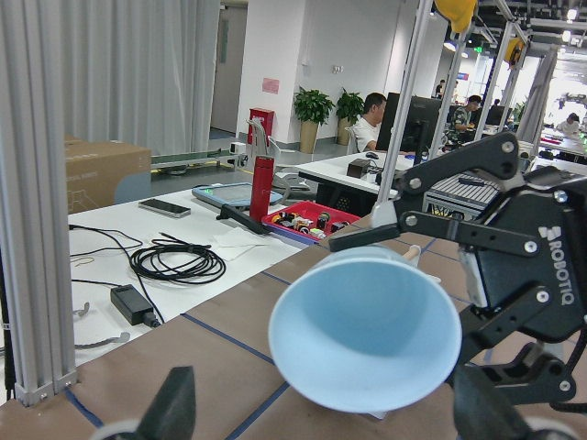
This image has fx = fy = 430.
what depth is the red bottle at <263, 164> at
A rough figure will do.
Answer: 1375 mm
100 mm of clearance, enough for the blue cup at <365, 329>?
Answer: yes
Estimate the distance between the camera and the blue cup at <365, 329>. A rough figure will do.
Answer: 241 mm
